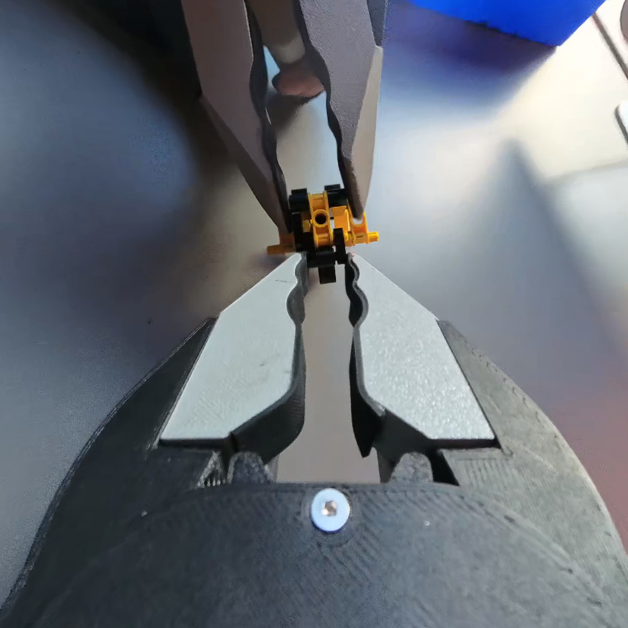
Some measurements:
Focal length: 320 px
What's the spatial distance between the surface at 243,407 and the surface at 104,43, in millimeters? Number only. 273
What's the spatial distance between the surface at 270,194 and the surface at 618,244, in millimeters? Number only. 292
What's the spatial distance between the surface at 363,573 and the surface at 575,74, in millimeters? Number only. 488
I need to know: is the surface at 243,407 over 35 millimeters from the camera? yes
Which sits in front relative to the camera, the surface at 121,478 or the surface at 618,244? surface at 121,478
